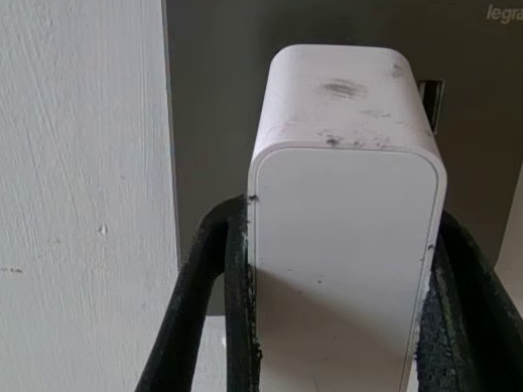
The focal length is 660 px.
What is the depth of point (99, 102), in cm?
16.1
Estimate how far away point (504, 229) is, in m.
0.178
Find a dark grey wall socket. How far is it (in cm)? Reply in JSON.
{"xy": [467, 26], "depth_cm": 14.7}
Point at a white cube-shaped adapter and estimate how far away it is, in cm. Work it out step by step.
Position in the image: (346, 190)
Edges: (249, 225), (436, 236)
Size in pixels = sqrt((436 - 249)^2 + (236 - 225)^2) = 187 px
Real size: about 3.0 cm
Distance = focal length * real size / size in pixels = 660 * 3.0 / 187 = 10.6 cm
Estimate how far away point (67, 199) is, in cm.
17.5
